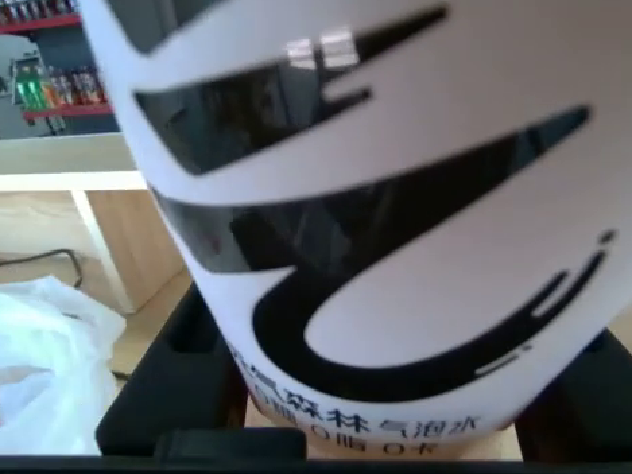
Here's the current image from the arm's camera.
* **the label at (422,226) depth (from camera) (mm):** 45
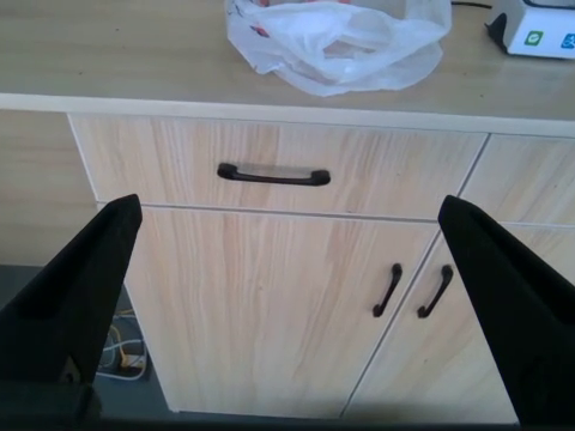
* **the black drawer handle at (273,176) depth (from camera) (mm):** 455
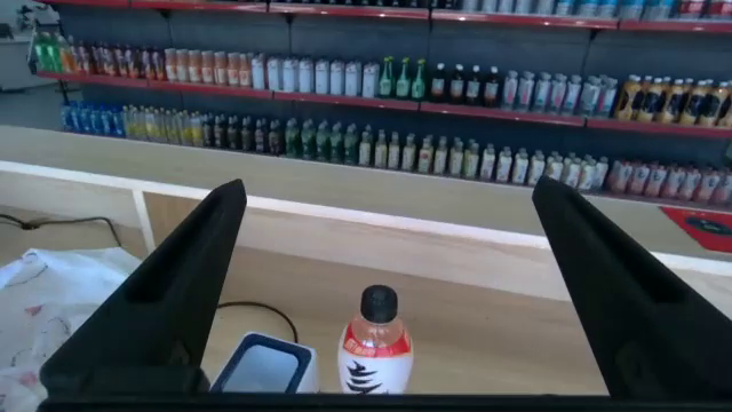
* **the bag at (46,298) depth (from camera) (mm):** 421
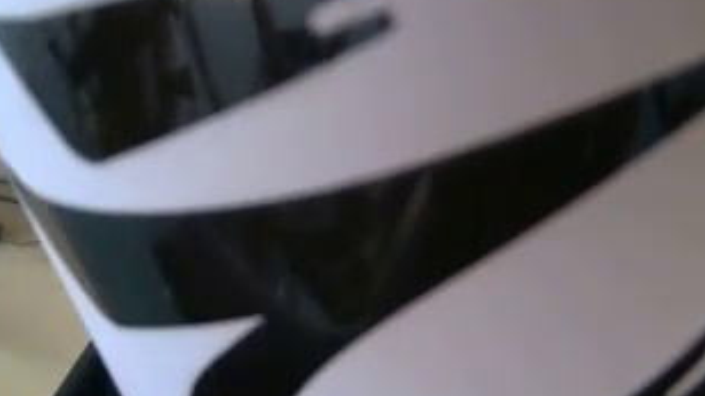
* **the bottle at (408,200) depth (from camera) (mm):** 44
